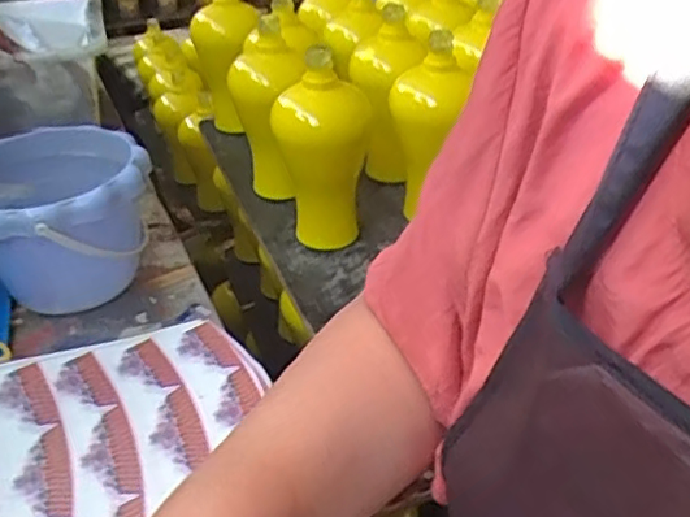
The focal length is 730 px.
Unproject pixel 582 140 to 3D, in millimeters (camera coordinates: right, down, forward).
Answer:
(80, -39, 246)

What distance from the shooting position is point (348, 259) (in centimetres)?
79.4

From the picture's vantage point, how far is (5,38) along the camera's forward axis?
2.578 ft

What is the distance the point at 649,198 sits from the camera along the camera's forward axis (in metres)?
0.225

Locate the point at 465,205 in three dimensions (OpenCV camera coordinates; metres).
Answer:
(0.047, -0.020, 0.286)

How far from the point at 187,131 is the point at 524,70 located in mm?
1168

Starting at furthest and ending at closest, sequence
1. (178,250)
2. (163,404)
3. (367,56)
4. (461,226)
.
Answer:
(367,56) > (178,250) > (163,404) > (461,226)

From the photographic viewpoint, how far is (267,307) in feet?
3.788

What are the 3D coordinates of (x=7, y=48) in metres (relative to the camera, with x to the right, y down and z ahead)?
(-0.362, -0.225, 0.784)

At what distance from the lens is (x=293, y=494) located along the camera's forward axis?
0.973 feet

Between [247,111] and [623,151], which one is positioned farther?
[247,111]

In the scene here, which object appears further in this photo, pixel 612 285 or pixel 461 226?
pixel 461 226

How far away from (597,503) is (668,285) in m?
0.068

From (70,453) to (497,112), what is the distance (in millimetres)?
366

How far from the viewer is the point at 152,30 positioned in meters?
2.023

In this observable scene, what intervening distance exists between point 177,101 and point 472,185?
4.277 ft

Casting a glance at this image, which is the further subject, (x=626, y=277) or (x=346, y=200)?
(x=346, y=200)

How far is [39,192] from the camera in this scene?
24.85 inches

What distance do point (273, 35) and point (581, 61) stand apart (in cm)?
63.9

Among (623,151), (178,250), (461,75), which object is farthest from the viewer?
(461,75)

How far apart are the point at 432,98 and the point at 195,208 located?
2.391 ft

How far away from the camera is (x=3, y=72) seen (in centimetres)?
75.2

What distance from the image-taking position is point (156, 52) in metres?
1.866
